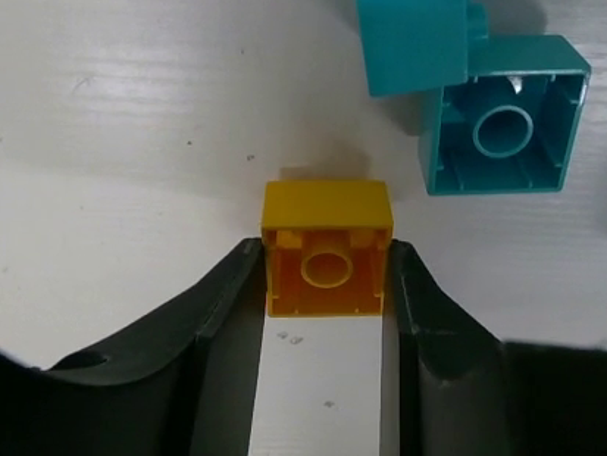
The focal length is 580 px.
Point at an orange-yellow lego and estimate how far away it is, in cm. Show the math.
Location: (327, 230)
Opposite edges: (327, 181), (327, 315)
Size in pixels = 315 - 181 = 134 px
Physical size ~ 3.5 cm
Distance = focal length * physical size / size in pixels = 580 * 3.5 / 134 = 15.1 cm
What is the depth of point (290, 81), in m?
0.14
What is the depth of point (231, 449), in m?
0.11
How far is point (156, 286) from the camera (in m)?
0.18
